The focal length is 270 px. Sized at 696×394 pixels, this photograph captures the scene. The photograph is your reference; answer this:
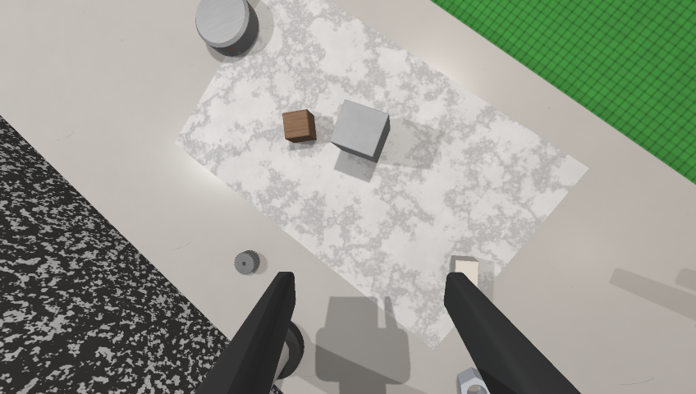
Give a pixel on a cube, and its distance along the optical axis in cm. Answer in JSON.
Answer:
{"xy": [299, 125], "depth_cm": 36.4}

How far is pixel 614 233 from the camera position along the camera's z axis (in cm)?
33.5

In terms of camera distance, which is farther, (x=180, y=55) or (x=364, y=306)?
(x=180, y=55)

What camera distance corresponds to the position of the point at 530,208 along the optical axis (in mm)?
350

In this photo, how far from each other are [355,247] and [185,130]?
33.1cm

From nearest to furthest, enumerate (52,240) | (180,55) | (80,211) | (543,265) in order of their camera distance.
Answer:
(543,265)
(180,55)
(52,240)
(80,211)

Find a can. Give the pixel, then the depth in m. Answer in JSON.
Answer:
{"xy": [227, 25], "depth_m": 0.378}

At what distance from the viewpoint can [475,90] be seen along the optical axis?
357 millimetres

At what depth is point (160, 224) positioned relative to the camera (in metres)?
0.45

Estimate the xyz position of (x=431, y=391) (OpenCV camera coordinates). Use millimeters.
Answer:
(118, 276, 380)

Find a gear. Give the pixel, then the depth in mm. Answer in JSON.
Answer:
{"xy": [247, 262], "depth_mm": 403}

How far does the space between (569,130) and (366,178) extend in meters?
0.26

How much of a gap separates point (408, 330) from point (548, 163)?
0.29 m

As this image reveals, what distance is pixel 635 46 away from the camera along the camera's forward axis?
1.06 metres

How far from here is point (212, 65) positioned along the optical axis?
423mm

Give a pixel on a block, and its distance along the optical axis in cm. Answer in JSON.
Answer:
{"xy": [361, 130], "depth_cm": 30.6}

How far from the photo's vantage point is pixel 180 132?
0.44 metres

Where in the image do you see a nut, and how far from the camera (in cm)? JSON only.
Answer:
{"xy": [470, 379], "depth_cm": 35.0}

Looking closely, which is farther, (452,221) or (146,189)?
(146,189)

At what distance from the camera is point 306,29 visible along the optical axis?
394 millimetres

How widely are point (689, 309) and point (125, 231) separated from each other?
80.8 centimetres

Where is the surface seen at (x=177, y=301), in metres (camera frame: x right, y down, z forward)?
(-0.369, 0.227, 0.581)
